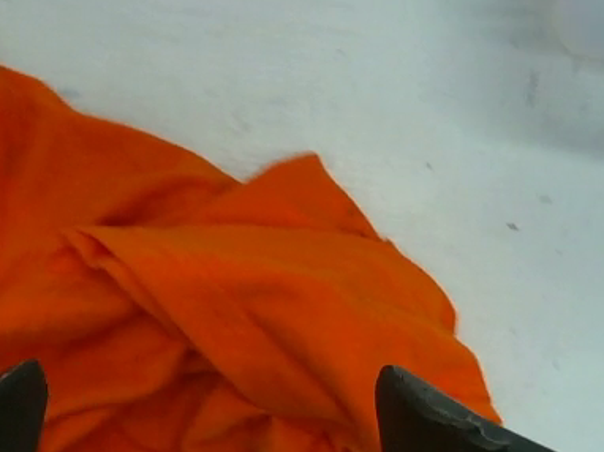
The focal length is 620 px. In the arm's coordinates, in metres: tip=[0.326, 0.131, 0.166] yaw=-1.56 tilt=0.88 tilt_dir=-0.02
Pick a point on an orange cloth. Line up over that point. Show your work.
Orange cloth: at (211, 318)
Spot straight below the gripper: (207, 358)
Offset right in the image: about 0.001 m
Offset up in the image: about 0.014 m
Image right, in the arm's axes = (cos(yaw), sin(yaw)) = (cos(-1.56), sin(-1.56)) = (0.011, -1.000)
Image up, in the arm's axes = (-sin(yaw), cos(yaw)) = (1.000, 0.011)
Move = offset right * image right + offset up * image up = 0.001 * (0.011, -1.000) + 0.014 * (1.000, 0.011) = (0.014, -0.001) m
New position = tip + move = (0.326, 0.131) + (0.014, -0.001) = (0.340, 0.130) m
Distance to move = sqrt(0.014^2 + (-0.001)^2) = 0.014 m
Lined up before the move (within 0.02 m)? 0.014 < 0.02, so yes
